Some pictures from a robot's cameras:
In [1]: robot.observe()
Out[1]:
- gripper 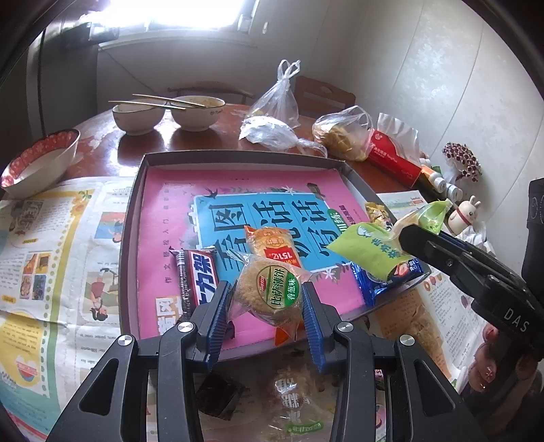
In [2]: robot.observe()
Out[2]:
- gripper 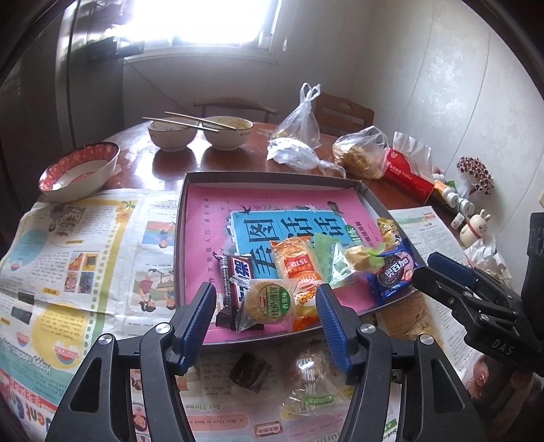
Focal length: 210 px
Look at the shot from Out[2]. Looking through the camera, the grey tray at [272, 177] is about 0.316 meters away.
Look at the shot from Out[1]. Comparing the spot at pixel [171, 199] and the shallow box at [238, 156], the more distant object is the shallow box at [238, 156].
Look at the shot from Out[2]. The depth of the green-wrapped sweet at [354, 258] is 0.215 meters.
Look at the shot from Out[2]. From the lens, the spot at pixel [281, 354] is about 0.166 meters away.
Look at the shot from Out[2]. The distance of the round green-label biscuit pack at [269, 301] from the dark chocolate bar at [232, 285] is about 0.040 meters.
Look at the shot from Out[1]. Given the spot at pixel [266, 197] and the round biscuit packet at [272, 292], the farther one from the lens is the spot at pixel [266, 197].
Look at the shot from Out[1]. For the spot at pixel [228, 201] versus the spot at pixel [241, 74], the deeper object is the spot at pixel [241, 74].
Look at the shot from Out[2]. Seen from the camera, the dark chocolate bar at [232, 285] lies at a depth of 0.176 meters.
